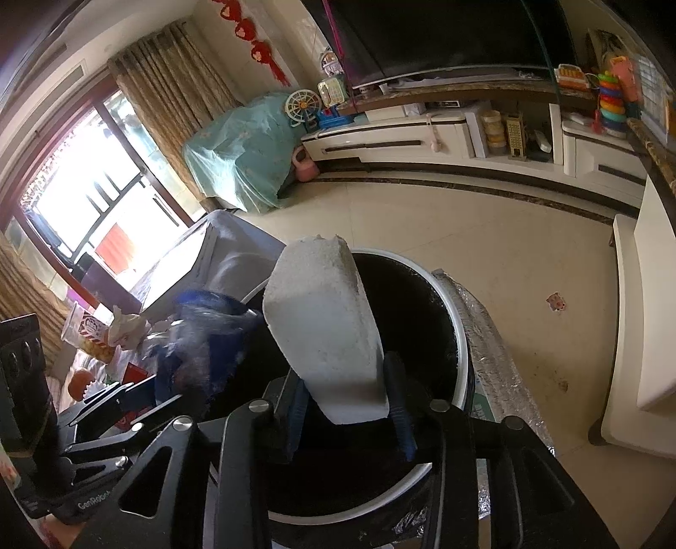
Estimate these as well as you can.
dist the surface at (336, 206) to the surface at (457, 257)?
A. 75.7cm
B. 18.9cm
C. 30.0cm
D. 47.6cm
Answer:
A. 75.7cm
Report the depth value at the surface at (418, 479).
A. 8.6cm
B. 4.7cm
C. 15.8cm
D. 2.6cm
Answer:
A. 8.6cm
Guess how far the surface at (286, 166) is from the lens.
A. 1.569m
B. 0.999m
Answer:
A. 1.569m
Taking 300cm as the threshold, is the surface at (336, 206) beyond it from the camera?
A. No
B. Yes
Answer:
A. No
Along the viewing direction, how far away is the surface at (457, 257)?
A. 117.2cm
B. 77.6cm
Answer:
B. 77.6cm
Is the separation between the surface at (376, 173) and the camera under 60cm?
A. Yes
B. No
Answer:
B. No
